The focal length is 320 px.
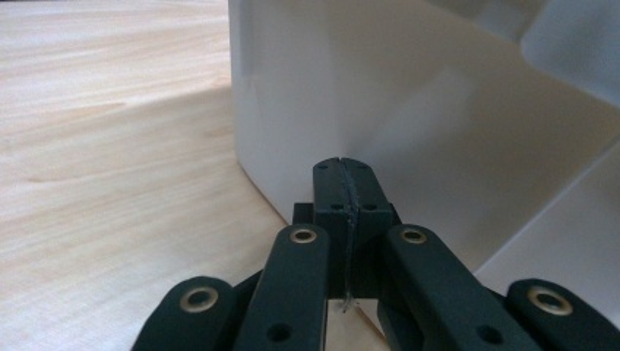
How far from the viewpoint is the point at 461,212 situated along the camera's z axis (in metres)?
0.082

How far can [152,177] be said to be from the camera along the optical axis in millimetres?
173

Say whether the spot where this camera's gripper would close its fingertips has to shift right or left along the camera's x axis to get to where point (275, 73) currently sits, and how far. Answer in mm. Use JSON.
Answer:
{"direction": "left", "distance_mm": 23}

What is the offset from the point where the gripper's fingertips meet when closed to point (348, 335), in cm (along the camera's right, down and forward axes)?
(0.6, 5.8, 1.6)

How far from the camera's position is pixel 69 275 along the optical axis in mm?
130

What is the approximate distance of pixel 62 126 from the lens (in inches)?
7.47

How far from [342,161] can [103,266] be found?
0.112 meters

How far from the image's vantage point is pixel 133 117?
0.674 ft

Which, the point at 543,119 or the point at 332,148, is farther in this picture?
the point at 332,148

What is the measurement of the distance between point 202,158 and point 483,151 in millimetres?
156

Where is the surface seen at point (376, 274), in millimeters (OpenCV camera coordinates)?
(17, 26, 83)

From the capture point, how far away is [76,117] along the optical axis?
0.646 ft

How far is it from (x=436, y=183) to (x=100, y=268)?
0.138 meters

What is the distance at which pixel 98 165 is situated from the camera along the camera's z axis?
0.567ft

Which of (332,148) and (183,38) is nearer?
(332,148)

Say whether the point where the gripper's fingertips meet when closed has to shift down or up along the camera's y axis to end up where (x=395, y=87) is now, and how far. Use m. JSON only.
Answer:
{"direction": "up", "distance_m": 0.031}

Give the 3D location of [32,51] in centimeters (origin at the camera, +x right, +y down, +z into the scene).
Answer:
(-21.2, -9.5, 24.1)

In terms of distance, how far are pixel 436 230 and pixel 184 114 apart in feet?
0.605

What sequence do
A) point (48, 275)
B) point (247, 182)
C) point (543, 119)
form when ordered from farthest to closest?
1. point (247, 182)
2. point (48, 275)
3. point (543, 119)

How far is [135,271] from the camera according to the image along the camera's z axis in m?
0.136

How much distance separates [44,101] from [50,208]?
9.5cm

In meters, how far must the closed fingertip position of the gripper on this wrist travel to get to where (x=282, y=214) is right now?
0.058

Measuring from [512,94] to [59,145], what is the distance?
0.711 feet

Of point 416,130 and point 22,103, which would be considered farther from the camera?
point 22,103

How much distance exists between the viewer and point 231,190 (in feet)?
0.576

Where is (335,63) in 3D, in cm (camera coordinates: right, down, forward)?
(0.8, -3.4, 9.5)

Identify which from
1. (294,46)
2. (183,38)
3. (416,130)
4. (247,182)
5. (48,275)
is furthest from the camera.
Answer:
(183,38)
